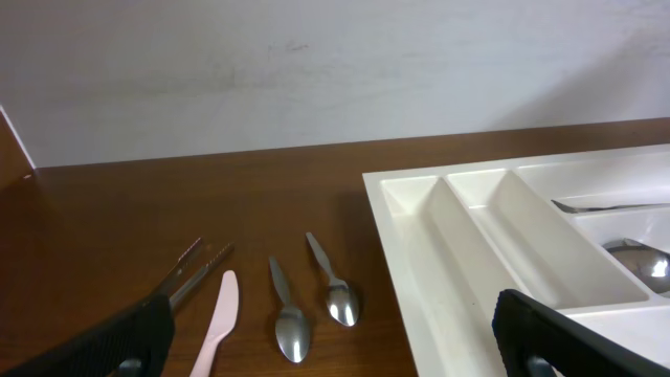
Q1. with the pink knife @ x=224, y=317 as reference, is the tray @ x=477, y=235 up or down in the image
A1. up

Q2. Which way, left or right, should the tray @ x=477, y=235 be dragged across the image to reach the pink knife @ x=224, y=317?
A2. left

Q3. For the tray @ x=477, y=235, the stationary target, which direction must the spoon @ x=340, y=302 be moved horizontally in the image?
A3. right

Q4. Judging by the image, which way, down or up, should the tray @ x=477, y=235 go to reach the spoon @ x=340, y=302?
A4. down

